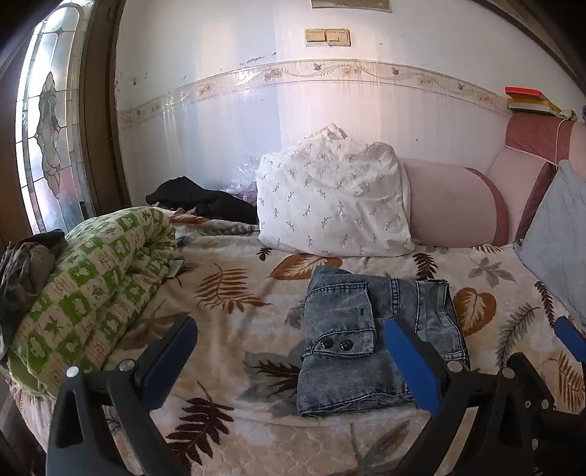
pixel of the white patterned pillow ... (x=330, y=205)
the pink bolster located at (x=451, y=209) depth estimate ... 503 mm
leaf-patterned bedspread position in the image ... (x=234, y=293)
